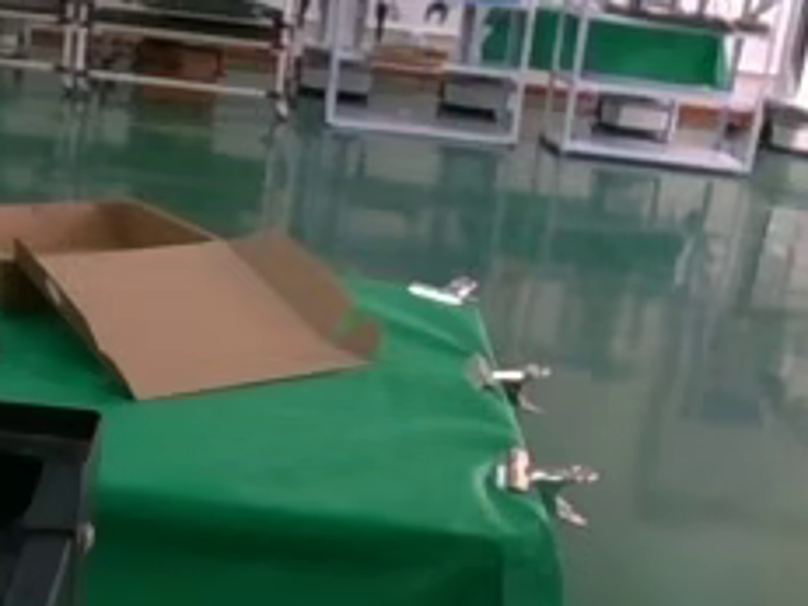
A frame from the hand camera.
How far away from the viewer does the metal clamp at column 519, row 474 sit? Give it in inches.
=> 39.2
